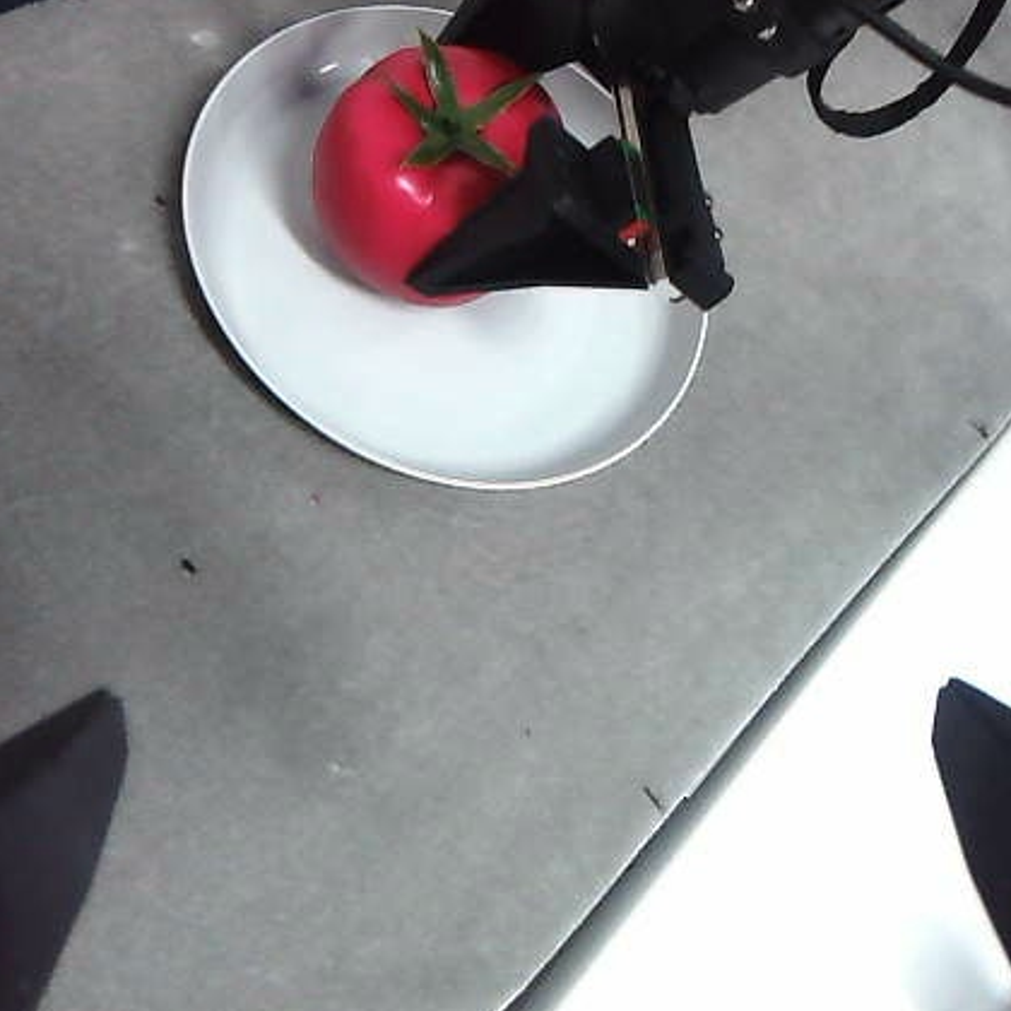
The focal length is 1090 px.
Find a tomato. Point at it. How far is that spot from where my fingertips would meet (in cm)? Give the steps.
Where the fingertips would meet: pixel (542, 714), depth ≈ 12.3 cm
Tomato: pixel (422, 138), depth ≈ 32.6 cm
Forward = object depth - fingertip depth = 32.6 - 12.3 = 20.3 cm
Right of the fingertips ≈ -3.4 cm
Down from the fingertips ≈ -12.3 cm
Straight-line distance = √(forward² + right² + down²) = √(20.3² + (-3.4)² + (-12.3)²) = 24.0 cm
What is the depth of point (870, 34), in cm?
52.6
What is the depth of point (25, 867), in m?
0.102
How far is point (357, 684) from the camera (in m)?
0.323
